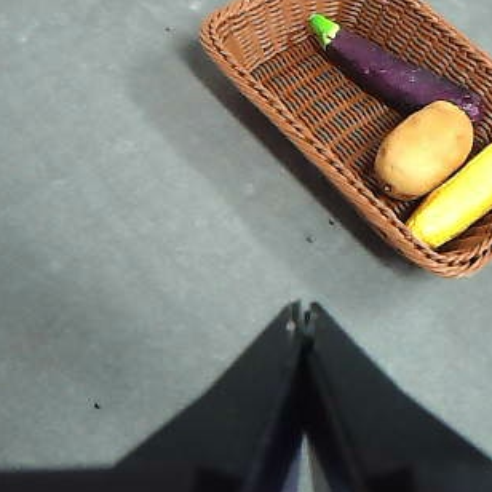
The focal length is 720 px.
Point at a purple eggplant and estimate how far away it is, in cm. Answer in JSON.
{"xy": [392, 79], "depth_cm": 61.8}
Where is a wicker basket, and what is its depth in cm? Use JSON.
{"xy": [261, 42], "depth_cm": 63.6}
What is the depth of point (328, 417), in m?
0.09
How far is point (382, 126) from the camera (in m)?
0.63
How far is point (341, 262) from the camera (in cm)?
55.4
